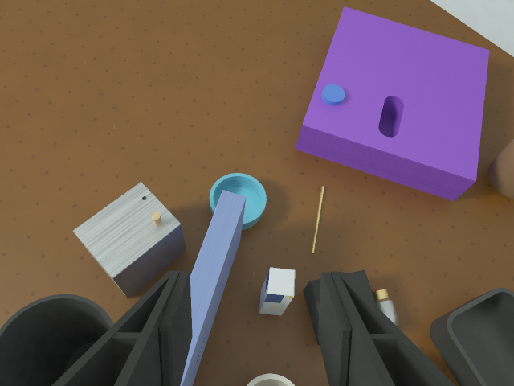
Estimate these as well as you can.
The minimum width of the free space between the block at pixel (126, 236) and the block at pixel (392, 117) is 17.8 cm.
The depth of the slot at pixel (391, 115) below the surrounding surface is 3.5 cm.
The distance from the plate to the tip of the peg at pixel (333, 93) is 0.7 cm.
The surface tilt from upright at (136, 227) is 90°.
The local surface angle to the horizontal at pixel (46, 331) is 83°.
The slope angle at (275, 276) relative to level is 0°.
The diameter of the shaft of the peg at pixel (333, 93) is 2.6 cm.
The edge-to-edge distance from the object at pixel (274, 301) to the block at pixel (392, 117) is 17.2 cm.
